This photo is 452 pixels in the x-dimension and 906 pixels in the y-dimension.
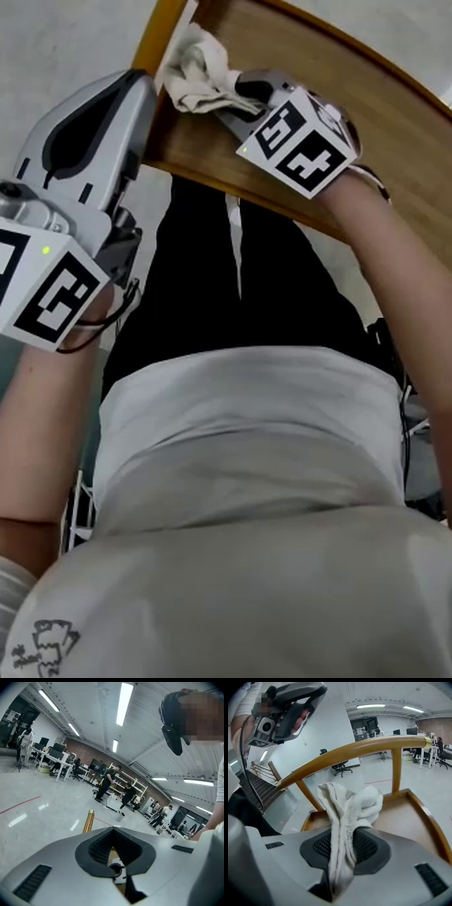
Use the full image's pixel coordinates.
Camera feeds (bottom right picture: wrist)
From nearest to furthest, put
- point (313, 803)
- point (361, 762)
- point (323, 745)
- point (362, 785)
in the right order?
point (313, 803) < point (362, 785) < point (323, 745) < point (361, 762)

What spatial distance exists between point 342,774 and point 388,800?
2.29 meters

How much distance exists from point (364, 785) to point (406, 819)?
4.477 ft

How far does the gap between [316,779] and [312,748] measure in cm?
140.7

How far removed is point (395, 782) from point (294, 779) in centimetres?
23.9

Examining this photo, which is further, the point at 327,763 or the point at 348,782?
the point at 348,782

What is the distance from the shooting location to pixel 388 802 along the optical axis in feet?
0.43

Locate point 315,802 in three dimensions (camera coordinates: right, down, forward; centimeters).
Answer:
(-7.3, 2.4, 19.4)

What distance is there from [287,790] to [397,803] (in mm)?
3284

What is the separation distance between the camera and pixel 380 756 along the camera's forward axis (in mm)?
3048

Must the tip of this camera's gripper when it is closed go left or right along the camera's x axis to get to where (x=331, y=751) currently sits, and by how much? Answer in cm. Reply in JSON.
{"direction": "left", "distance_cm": 2.1}

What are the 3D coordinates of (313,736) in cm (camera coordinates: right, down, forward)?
(-115.3, -229.3, 212.0)

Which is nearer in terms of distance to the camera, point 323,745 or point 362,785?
point 362,785

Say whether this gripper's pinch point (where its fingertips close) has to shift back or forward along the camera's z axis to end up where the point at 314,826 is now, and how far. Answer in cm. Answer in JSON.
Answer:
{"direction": "forward", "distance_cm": 6.0}

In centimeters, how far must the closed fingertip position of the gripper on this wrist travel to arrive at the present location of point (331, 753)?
12.5

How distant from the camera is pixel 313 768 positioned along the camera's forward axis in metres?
0.12

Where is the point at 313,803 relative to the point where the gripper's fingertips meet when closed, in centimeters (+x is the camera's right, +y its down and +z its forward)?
(-8.4, -2.4, 8.5)

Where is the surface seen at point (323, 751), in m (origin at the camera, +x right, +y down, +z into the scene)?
(-0.577, -1.421, 1.984)

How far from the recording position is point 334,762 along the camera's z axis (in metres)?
0.11

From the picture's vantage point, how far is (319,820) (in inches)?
7.08

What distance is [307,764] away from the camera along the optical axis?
123 millimetres

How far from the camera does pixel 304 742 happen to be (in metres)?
2.25

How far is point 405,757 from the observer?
1.70 metres

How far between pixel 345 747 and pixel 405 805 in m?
0.17

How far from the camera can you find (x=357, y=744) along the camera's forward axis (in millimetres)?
93

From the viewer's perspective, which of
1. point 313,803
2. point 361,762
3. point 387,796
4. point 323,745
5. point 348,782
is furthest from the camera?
point 361,762

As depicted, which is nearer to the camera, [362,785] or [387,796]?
[387,796]
